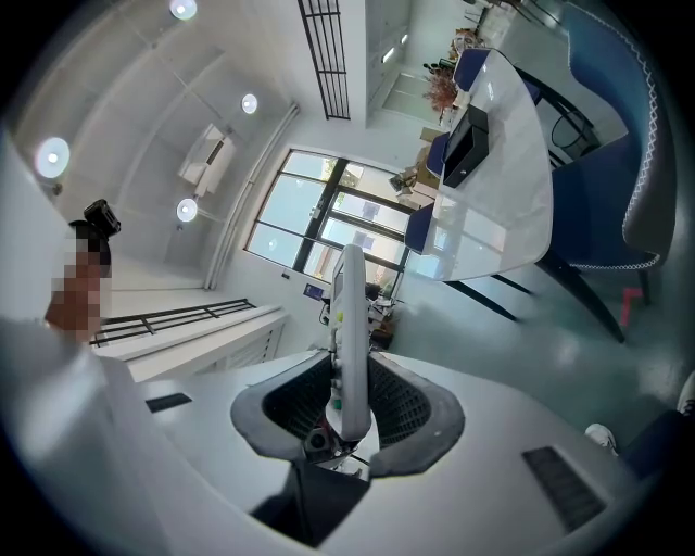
The remote near (350,326) or pixel (453,190), farther from camera? Format: JSON
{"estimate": "pixel (453,190)"}
how far away is pixel (297,143) from the camera in this shot
In m, please. Format: JSON
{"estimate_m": 3.76}
depth from camera for pixel (254,357)
In m, please. Format: JSON
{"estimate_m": 3.55}
For this image, determine the depth of pixel (224,190). In m, please. Format: JSON
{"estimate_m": 3.60}
Please tell me the depth of pixel (343,198) as seen from the camera. In m, please. Format: JSON
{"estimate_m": 4.10}
distance from pixel (254,357) to the remote near (350,326) in m? Format: JSON
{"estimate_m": 4.59}
